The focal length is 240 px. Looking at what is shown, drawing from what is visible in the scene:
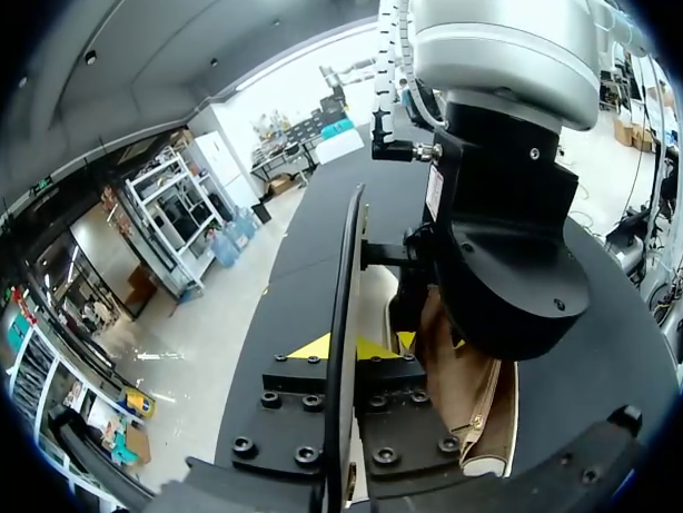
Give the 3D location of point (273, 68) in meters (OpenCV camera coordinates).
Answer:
(-1.645, -4.463, 4.107)

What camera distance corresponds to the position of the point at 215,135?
419.7 cm

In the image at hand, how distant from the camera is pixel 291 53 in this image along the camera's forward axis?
3782 millimetres

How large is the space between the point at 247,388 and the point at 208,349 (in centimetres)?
202.7

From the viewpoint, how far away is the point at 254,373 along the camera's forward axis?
367 mm

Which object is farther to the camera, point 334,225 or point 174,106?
point 174,106

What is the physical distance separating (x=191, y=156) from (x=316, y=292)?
4.764 m

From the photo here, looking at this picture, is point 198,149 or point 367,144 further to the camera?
point 198,149

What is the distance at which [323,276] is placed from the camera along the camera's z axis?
20.00 inches

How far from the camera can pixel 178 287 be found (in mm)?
2798

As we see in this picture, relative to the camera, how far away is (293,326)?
42.4 centimetres

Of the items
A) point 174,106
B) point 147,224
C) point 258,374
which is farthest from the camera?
point 174,106

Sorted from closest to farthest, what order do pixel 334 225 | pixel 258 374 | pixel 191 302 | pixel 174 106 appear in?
pixel 258 374 → pixel 334 225 → pixel 191 302 → pixel 174 106

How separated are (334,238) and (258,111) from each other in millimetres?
5813

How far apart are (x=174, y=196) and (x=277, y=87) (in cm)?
353.8

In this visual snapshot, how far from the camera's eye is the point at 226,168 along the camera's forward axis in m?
4.249

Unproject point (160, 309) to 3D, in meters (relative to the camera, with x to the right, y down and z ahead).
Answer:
(-3.155, 0.946, 3.147)

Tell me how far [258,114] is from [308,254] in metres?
5.819

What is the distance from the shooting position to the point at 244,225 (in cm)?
351.0

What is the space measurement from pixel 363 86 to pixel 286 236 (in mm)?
5325

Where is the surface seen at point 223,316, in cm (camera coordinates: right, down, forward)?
(-126.1, 64.3, 223.1)

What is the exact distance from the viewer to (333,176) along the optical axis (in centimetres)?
110.7

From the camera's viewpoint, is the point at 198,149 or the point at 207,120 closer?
the point at 198,149
